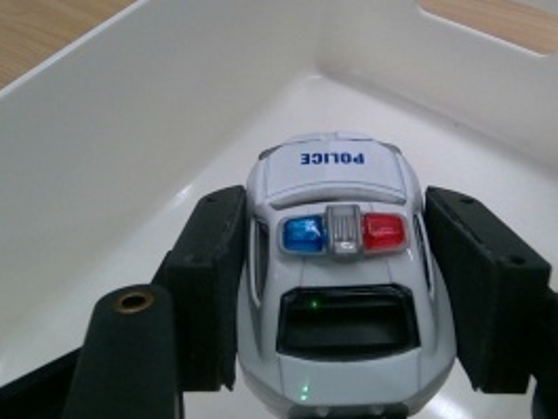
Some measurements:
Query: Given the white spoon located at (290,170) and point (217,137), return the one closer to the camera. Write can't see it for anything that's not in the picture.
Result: can't see it
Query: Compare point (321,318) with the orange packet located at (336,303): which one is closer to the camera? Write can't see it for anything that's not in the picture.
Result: can't see it
